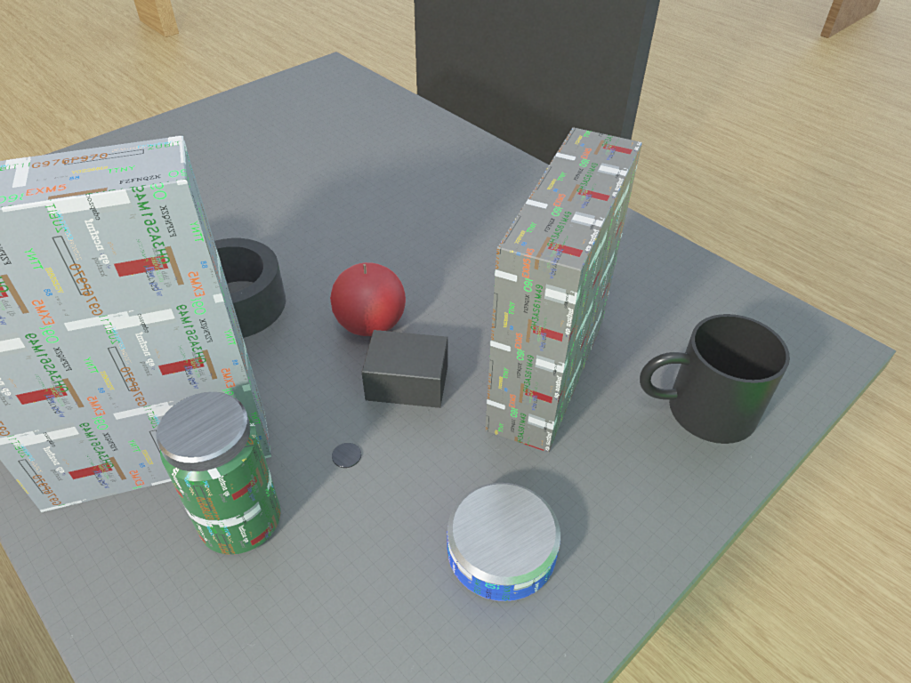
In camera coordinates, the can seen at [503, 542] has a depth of 51.8 cm.
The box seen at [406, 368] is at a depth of 62.9 cm.
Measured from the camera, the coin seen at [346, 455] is 61.0 cm away.
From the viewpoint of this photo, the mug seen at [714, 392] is 58.7 cm away.
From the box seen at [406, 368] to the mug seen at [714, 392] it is 26.4 cm.
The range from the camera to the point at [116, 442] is 54.2 cm.
